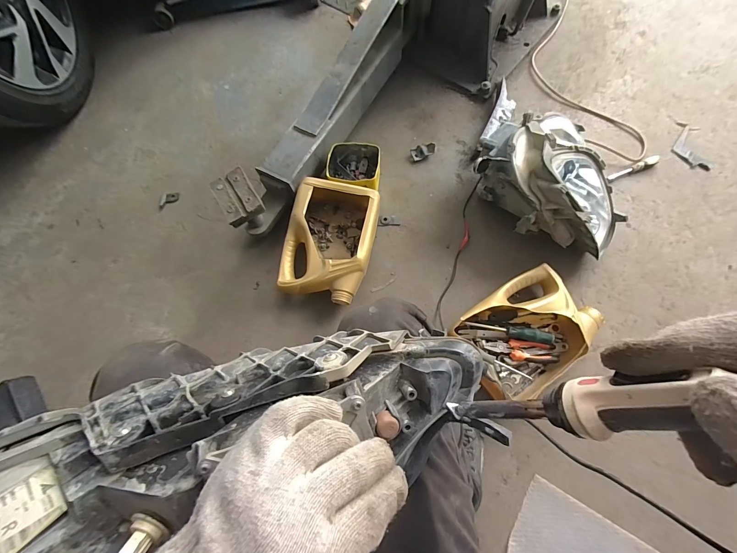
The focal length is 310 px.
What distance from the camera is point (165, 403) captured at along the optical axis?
0.26 meters

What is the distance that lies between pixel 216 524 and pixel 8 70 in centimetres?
122.8

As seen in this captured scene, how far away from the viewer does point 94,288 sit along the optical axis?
2.638 ft

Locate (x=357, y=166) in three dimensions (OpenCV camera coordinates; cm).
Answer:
(-3.0, -30.7, 87.1)

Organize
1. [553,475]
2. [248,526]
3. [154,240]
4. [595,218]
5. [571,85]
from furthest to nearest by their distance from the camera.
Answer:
[571,85] → [154,240] → [595,218] → [553,475] → [248,526]

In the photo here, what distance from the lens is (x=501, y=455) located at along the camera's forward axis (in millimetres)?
648

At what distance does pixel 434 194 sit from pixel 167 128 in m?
0.85

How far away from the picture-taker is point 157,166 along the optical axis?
0.94 meters

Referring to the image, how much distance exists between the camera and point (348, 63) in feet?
2.72

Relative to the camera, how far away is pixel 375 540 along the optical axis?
163 millimetres

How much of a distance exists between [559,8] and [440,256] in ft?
3.33

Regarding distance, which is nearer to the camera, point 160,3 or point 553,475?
point 553,475

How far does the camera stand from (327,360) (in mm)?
258

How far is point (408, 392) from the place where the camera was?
0.26m

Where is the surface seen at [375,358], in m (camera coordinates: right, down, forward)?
(0.006, 0.072, 0.276)

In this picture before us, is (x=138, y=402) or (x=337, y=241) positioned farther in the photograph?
(x=337, y=241)

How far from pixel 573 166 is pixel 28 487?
1007mm

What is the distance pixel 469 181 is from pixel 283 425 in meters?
0.84

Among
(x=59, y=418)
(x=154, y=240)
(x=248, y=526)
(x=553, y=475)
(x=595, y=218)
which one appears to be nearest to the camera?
(x=248, y=526)

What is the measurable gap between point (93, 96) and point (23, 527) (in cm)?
130.0

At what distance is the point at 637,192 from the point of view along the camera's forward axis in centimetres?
84.1

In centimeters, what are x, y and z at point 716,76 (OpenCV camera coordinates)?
(108.0, -61.9, 96.9)

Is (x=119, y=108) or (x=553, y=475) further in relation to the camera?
(x=119, y=108)
